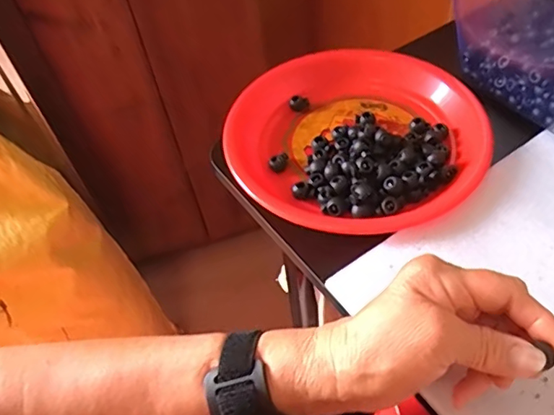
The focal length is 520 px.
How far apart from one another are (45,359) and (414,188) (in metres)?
0.283

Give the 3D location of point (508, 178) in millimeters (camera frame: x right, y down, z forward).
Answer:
(194, -24, 417)

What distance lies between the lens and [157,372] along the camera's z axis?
309mm

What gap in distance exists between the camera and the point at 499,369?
0.268 meters

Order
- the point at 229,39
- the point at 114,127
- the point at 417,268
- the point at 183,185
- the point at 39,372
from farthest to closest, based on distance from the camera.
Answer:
the point at 183,185
the point at 114,127
the point at 229,39
the point at 39,372
the point at 417,268

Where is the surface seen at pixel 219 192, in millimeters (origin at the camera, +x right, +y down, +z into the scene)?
(-128, -35, 1196)

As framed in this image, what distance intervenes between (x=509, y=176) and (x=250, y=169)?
220mm

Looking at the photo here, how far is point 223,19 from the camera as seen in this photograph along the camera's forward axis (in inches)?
35.61

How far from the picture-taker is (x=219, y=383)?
0.974ft

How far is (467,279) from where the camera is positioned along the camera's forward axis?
0.925 feet

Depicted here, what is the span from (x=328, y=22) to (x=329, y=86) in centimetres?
69.0

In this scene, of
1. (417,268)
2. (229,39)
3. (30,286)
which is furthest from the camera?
(229,39)

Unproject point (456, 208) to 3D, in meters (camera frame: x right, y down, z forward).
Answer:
(0.141, 0.001, 0.398)

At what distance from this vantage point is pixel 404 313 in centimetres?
27.1

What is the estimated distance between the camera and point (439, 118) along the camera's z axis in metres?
0.476

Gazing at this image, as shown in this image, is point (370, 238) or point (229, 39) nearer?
point (370, 238)

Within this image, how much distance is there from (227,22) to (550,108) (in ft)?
2.037

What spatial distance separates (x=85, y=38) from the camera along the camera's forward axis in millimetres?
913

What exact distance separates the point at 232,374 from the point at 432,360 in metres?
0.109

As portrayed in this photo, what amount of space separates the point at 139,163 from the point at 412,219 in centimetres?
81.3

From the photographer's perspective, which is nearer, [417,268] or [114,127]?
[417,268]

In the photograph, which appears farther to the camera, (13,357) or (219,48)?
(219,48)

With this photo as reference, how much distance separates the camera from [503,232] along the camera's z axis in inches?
15.19
